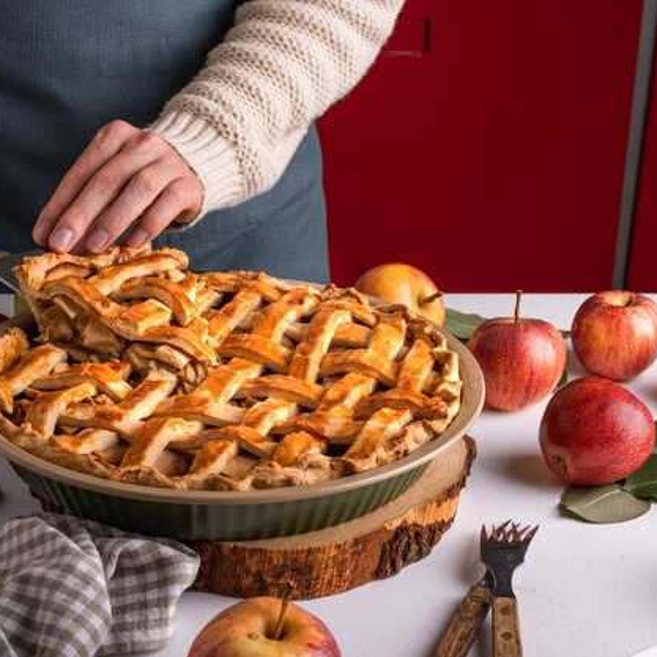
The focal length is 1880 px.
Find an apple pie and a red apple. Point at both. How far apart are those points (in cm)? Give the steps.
Apple pie: pixel (213, 374), depth ≈ 109.7 cm
Red apple: pixel (517, 360), depth ≈ 119.9 cm
Offset in the image plane ≈ 19.2 cm
Depth offset = 119.9 - 109.7 = 10.2 cm
Total distance = sqrt(offset in the image plane^2 + depth offset^2) = sqrt(19.2^2 + 10.2^2) = 21.7 cm
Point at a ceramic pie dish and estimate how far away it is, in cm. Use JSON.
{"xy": [216, 503], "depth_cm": 98.8}
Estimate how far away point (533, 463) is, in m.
1.156
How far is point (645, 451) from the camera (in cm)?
111.2
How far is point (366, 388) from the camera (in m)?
1.092
